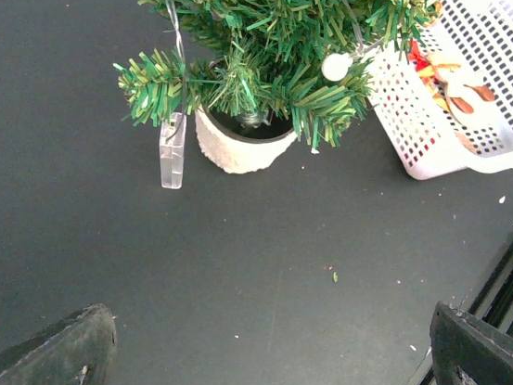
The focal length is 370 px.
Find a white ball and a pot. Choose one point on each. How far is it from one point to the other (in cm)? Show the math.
White ball: at (337, 64), depth ≈ 20.8 cm
Pot: at (237, 150), depth ≈ 31.7 cm
Difference in the image plane ≈ 7.6 cm
Depth difference = 31.7 - 20.8 = 10.9 cm
Total distance = √(difference in the image plane² + depth difference²) = √(7.6² + 10.9²) = 13.3 cm
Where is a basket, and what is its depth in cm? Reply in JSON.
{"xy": [506, 39], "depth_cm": 48.7}
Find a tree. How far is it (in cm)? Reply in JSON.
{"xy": [248, 6], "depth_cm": 18.5}
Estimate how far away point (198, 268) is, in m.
0.319
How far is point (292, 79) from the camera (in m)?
0.226
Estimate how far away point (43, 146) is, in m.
0.325
